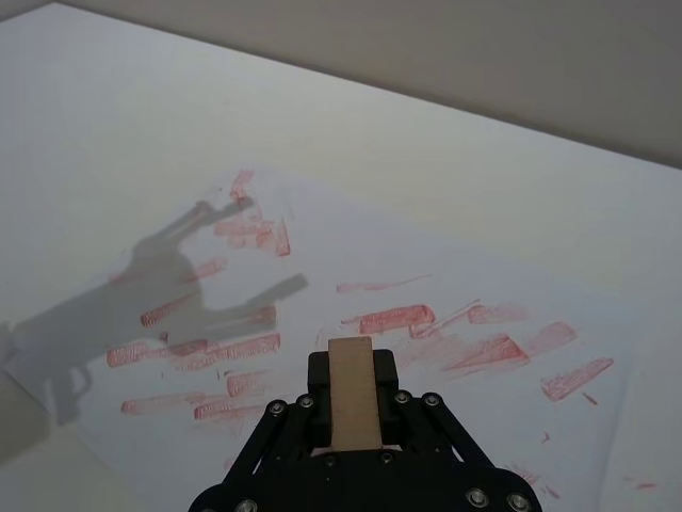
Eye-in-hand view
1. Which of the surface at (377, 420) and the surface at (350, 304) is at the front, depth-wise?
the surface at (377, 420)
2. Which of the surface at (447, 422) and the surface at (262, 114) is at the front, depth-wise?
the surface at (447, 422)
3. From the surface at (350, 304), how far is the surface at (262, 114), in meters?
0.215 m
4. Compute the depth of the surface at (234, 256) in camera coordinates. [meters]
0.275 m
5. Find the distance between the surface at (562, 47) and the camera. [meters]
0.289 m
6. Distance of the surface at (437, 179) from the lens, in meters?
0.302 m
